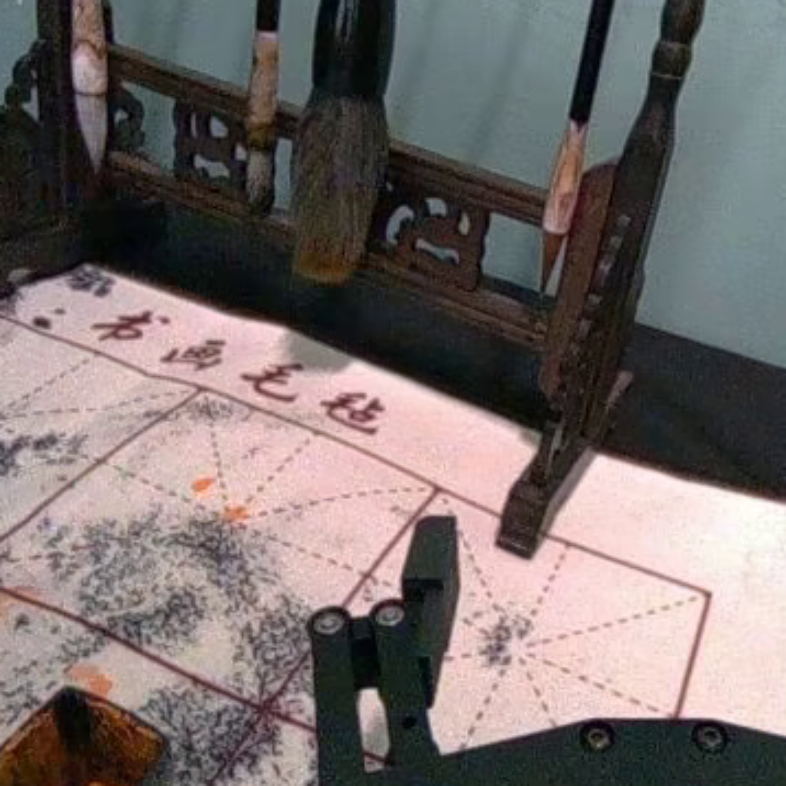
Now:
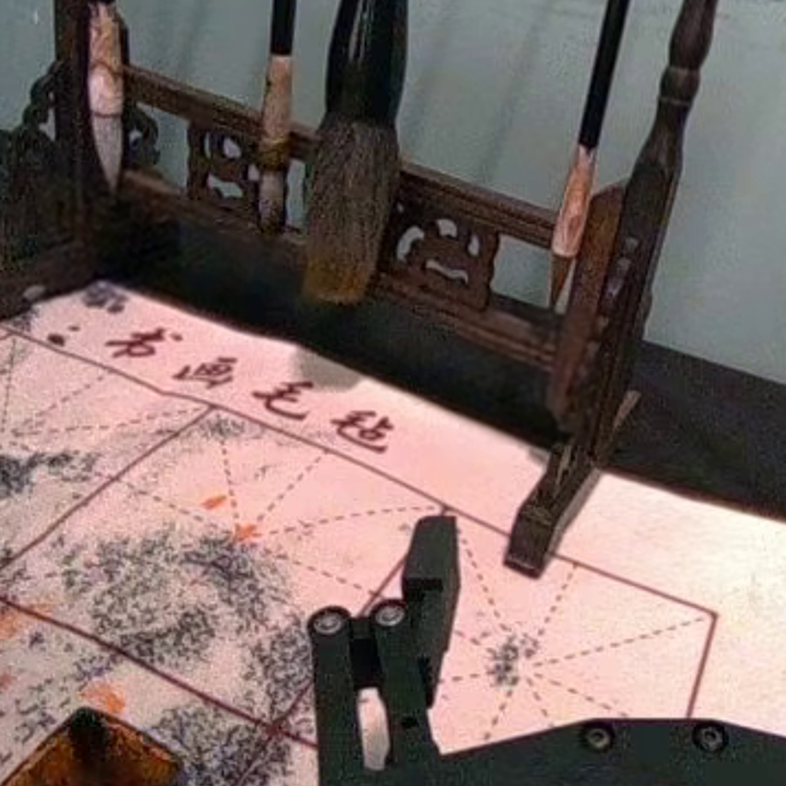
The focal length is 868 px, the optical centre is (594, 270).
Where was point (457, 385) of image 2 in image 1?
[448, 366]
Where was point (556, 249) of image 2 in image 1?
[547, 226]
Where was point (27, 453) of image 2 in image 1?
[12, 436]
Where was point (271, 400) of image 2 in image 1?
[259, 382]
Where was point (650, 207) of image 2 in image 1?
[642, 184]
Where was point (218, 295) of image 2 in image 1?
[206, 277]
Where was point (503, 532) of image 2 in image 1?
[495, 512]
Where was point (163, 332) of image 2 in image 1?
[150, 315]
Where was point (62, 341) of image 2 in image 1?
[48, 324]
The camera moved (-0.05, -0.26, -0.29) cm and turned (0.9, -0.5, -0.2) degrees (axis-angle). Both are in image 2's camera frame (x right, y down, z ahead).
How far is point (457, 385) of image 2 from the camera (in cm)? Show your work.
Same point in image 1: (448, 366)
Lens distortion: small
Without the rotation = (448, 366) rotated by (-0.9, 0.5, 0.2) degrees = (455, 379)
Parallax in y = 379 - 385 = -6 px, too small to triangulate
Estimated depth ≈ 37.4 cm
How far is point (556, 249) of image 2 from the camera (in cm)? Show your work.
Same point in image 1: (547, 226)
Lens distortion: small
Without the rotation = (547, 226) rotated by (-0.9, 0.5, 0.2) degrees = (555, 240)
Parallax in y = 240 - 249 = -9 px, too small to triangulate
Estimated depth ≈ 28.6 cm
